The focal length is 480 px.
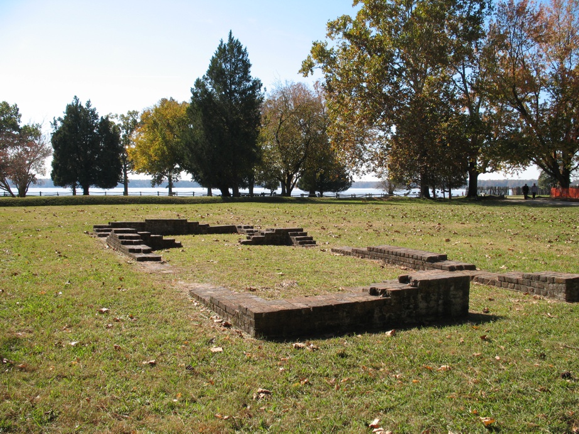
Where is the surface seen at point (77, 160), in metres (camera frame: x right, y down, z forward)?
(-25.03, -6.68, 56.50)

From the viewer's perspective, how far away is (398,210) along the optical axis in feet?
84.7

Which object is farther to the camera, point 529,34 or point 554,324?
point 529,34

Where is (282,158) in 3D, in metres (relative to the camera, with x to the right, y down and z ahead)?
(-0.76, -6.14, 50.28)

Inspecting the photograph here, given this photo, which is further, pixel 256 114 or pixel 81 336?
pixel 256 114

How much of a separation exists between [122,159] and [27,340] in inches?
2637

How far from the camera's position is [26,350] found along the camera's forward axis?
4.69 metres

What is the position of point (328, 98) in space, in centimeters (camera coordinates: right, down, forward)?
(319, -959, 3888)

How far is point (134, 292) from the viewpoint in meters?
7.20

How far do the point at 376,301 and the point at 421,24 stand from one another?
33.6 meters

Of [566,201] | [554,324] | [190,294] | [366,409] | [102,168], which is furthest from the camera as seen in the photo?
[102,168]

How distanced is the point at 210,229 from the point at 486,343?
42.5 feet

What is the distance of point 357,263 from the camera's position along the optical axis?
10.7 meters

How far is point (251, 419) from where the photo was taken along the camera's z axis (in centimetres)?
366

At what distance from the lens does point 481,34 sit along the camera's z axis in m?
35.5

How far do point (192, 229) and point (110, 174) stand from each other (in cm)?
4541

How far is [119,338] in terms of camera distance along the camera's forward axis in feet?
17.1

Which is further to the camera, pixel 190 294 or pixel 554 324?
pixel 190 294

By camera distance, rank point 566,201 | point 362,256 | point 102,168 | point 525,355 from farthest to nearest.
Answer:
1. point 102,168
2. point 566,201
3. point 362,256
4. point 525,355

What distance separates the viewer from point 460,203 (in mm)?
33625

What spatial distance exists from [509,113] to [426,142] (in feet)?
24.9

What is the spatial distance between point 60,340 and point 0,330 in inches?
29.7

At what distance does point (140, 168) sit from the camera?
61.6m
